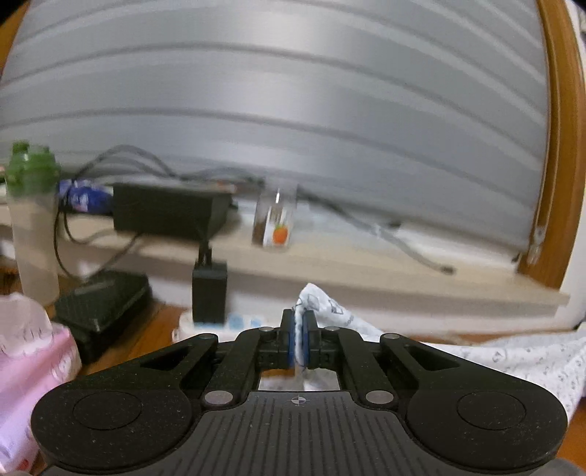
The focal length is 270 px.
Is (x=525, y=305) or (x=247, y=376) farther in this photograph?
(x=525, y=305)

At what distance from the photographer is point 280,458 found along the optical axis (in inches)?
1.57

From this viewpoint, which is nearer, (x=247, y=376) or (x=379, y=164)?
(x=247, y=376)

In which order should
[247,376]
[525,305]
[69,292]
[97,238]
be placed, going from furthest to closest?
[525,305] > [97,238] > [69,292] > [247,376]

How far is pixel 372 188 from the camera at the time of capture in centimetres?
42.6

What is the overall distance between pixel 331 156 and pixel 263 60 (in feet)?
0.626

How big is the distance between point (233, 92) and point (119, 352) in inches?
15.24

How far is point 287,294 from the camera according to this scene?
0.382m

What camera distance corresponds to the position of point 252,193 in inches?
16.81

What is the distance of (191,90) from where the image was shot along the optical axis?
352 mm

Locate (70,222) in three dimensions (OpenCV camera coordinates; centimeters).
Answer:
(-32.3, -4.0, 28.2)

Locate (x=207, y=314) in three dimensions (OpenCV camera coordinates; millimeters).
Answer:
(-104, 71, 290)

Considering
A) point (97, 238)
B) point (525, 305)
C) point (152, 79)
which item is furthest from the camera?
point (525, 305)

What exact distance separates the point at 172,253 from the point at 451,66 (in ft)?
1.814

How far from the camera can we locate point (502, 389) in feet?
0.165

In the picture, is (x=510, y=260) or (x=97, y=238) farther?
(x=510, y=260)

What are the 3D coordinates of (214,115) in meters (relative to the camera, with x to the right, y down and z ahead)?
(-0.132, -0.208, 0.370)

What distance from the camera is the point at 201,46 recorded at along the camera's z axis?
12.91 inches

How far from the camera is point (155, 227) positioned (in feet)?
0.936

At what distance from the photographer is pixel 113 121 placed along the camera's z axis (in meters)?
0.348

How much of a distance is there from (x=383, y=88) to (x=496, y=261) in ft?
1.474

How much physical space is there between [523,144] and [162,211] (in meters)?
0.684

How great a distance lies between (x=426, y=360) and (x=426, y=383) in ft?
0.066
